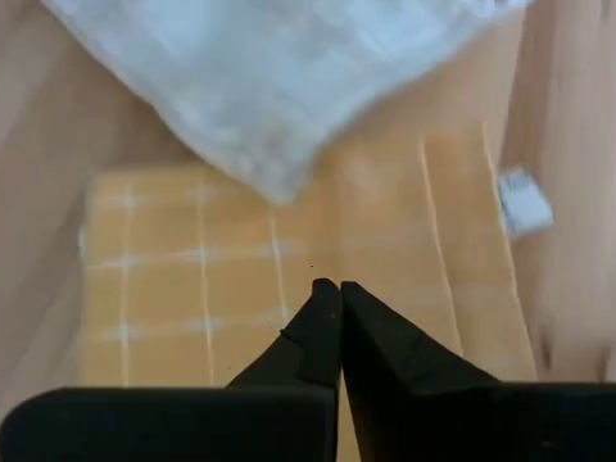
> How far would I have to move to get from the point at [608, 279] to the point at [213, 385] in a straight line?
[A] 483mm [B] 105mm [C] 225mm
C
> Am I right that the point at [14, 196] is closer to the camera than the point at [421, 333], or not?
[A] No [B] Yes
A
> Tell me how far into the scene the point at [213, 385] sits, measured from the camera.
[A] 300mm [B] 187mm
B
> I want to know how far the point at [529, 247] is from the camera.
[A] 65mm [B] 239mm [C] 460mm [D] 125mm
B
> Given 600mm, is the point at [19, 27] nearer the camera than that?
[A] Yes [B] No
A
> Roughly how far is the point at [158, 181] from the point at [14, 196] in the actual scene?
[A] 151mm [B] 79mm [C] 541mm [D] 285mm
B
> What's the depth to the point at [158, 181]?
[A] 433mm [B] 227mm
B
> Please tell me the depth of the point at [608, 279] as seen from the camera.
[A] 237mm [B] 494mm [C] 2144mm [D] 1029mm
A
